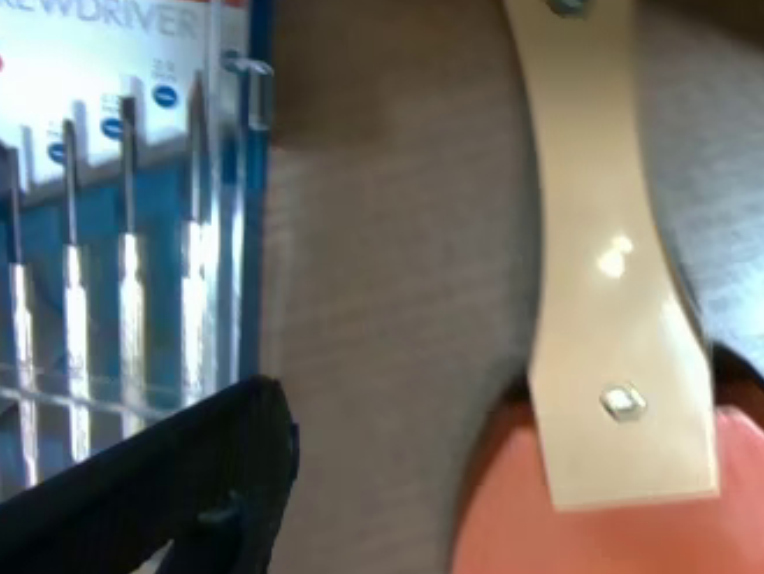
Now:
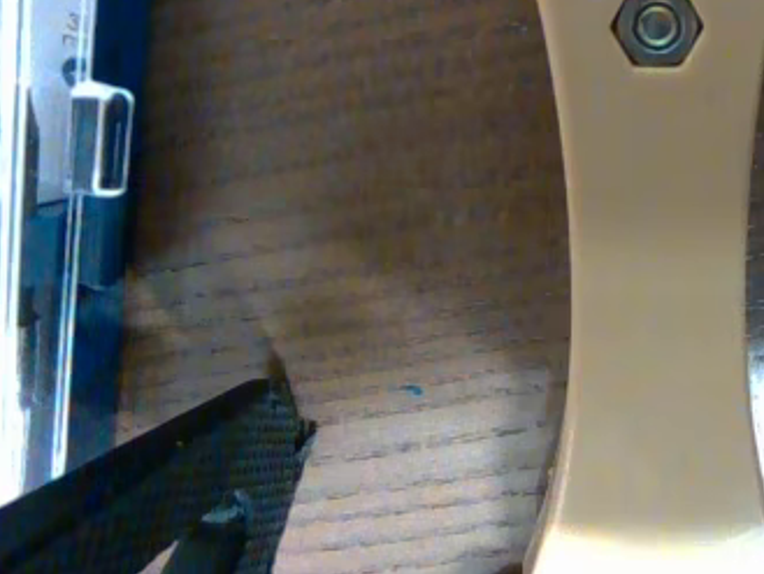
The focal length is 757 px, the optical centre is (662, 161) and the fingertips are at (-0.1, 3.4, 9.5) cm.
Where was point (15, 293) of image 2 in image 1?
[205, 200]
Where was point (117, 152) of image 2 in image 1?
[265, 103]
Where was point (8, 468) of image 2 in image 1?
[204, 316]
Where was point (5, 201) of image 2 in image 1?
[196, 143]
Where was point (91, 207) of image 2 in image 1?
[251, 137]
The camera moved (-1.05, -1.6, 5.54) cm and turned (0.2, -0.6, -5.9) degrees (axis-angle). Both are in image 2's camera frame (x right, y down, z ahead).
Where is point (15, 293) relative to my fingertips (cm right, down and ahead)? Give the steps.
Match in image 1: (205, 200)
Lens distortion: small
With the camera's turn undone = (205, 200) rotated by (-0.2, 0.6, 5.9) degrees = (214, 156)
Disparity in x = 214 − 15 = 199 px
Pixels from centre = 214 − 662 = -448 px
Depth = (focal length × move right − pixels from centre × move ahead) / disparity = (757 × (-1.05) − (-448) × 5.54) / 199 = (-794.85 − (-2481.92)) / 199 = 1687.07 / 199 = 8.5 cm
Right of the camera = (x − centre x) × depth / focal length = (15 − 662) × 8.5 / 757 = -7.3 cm
Down from the camera = (y − centre y) × depth / focal length = (293 − 161) × 8.5 / 757 = 1.5 cm
From the fingertips = (right, down, depth) − fingertips = (-7.3, 1.5, 8.5) − (-0.1, 3.4, 9.5) = (-7.2, -1.9, -1.0) cm
Between the fingers? no
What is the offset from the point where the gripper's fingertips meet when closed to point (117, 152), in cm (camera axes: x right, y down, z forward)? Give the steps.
Match in image 1: (265, 103)
Lens distortion: small
With the camera's turn undone = (265, 103) rotated by (-0.2, 0.6, 5.9) degrees = (283, 66)
Disparity in x = 283 − 117 = 166 px
Pixels from centre = 283 − 662 = -379 px
Depth = (focal length × move right − pixels from centre × move ahead) / disparity = (757 × (-1.05) − (-379) × 5.54) / 166 = (-794.85 − (-2099.66)) / 166 = 1304.81 / 166 = 7.9 cm
Right of the camera = (x − centre x) × depth / focal length = (117 − 662) × 7.9 / 757 = -5.7 cm
Down from the camera = (y − centre y) × depth / focal length = (152 − 161) × 7.9 / 757 = -0.1 cm
From the fingertips = (right, down, depth) − fingertips = (-5.7, -0.1, 7.9) − (-0.1, 3.4, 9.5) = (-5.6, -3.5, -1.6) cm
Between the fingers? no
